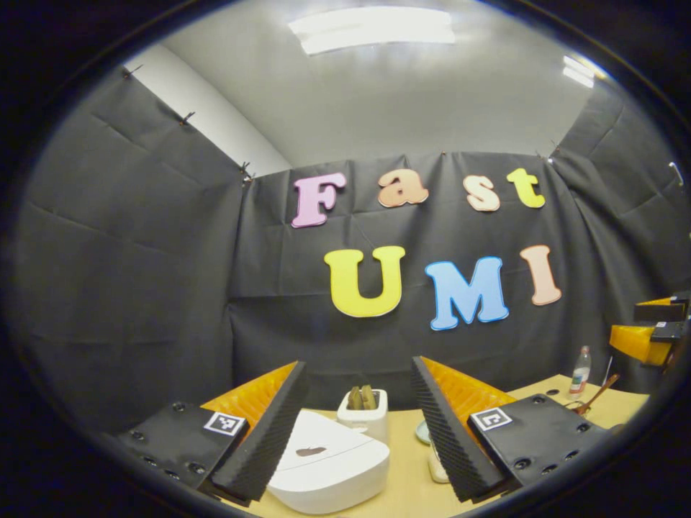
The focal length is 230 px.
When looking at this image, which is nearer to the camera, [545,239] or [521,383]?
[521,383]

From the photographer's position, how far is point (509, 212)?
943 mm

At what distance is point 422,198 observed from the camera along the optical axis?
107.8 cm

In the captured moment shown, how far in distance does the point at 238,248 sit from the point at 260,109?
2.138 metres

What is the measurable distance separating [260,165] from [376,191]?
1984 mm

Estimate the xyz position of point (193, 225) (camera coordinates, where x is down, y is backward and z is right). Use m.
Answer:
(-0.190, -0.943, -0.751)

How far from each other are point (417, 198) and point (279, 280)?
825 mm

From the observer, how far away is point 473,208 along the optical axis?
100.6 cm

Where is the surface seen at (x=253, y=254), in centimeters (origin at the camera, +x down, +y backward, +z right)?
(-3.0, -117.7, -49.9)

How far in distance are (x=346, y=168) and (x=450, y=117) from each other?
196.4 centimetres

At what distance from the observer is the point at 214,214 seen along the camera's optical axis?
3.614 feet

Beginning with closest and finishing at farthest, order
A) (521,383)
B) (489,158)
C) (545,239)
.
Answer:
(521,383)
(545,239)
(489,158)

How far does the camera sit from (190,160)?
0.909 metres

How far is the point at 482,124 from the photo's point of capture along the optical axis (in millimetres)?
1985

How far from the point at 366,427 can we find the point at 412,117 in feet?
10.029

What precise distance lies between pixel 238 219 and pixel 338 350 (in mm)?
1053

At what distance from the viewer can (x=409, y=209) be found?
1.070 meters

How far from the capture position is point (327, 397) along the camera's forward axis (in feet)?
2.752

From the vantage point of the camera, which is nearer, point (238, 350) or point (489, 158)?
point (238, 350)

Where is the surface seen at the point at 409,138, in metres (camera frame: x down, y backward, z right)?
(-1.798, -2.542, 0.817)

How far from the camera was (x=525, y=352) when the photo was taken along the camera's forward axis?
700 millimetres

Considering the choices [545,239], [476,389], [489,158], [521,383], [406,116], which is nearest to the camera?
[476,389]

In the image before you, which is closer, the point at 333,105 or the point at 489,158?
the point at 489,158
